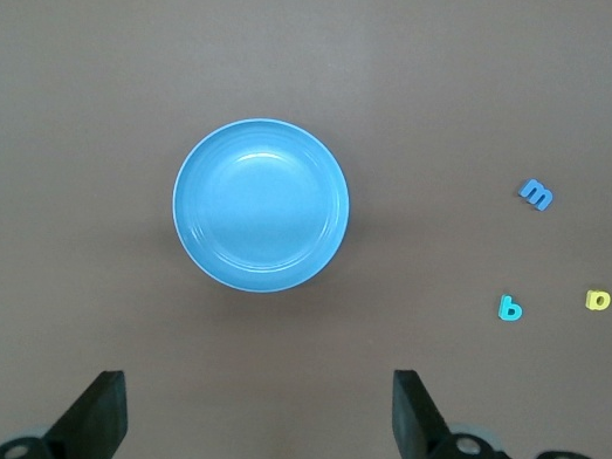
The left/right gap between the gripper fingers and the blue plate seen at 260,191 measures 24 millimeters to the left.
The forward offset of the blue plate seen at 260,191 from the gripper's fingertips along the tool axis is 368 millimeters.
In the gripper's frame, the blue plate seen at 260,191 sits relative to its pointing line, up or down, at 50 millimeters up.
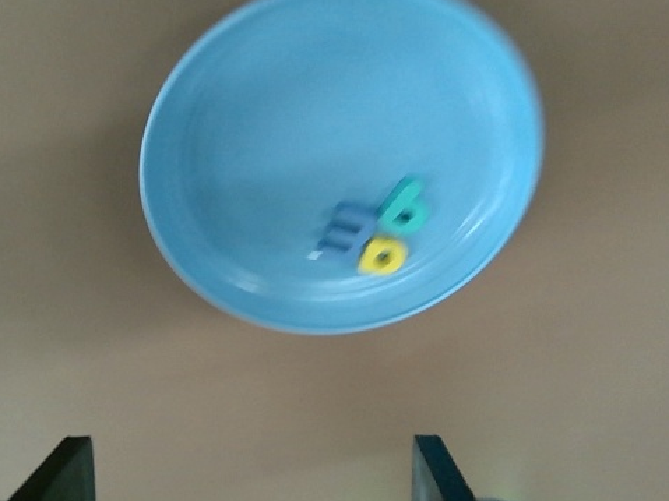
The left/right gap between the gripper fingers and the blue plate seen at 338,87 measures 34 millimeters to the right.
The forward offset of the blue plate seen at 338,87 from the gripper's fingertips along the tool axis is 108 millimeters.
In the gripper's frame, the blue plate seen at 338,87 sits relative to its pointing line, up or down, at 129 millimeters up.
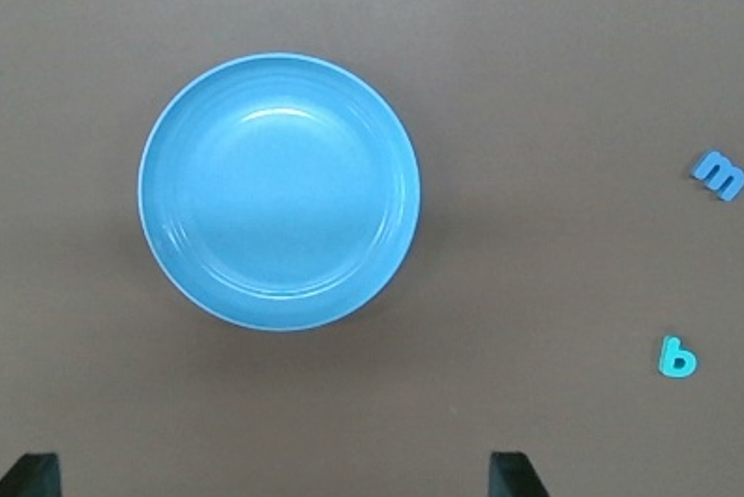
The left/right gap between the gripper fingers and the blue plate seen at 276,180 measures 24 millimeters to the left.
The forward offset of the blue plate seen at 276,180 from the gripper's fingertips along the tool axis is 369 millimeters.
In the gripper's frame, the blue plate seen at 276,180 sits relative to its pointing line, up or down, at 39 millimeters up.
